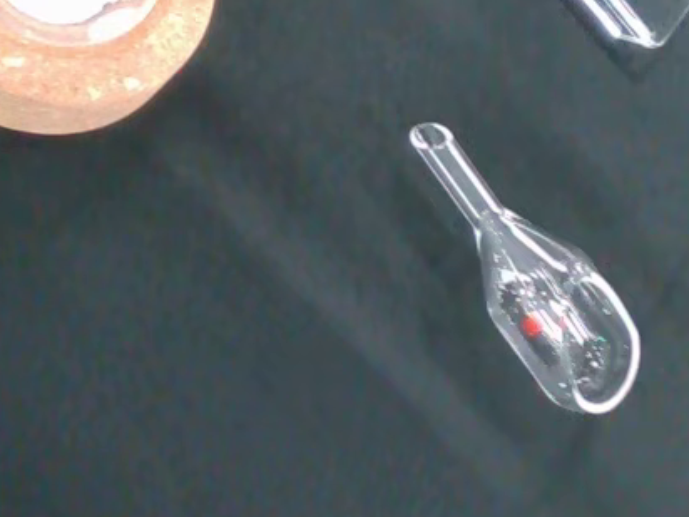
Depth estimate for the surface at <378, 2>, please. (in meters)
0.323 m
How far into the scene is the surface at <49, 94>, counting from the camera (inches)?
9.5 in
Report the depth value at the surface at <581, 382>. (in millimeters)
322 mm
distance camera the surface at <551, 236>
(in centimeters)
31.5 cm
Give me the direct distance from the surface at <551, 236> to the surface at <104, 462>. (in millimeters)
147 mm
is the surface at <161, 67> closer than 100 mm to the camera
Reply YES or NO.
NO
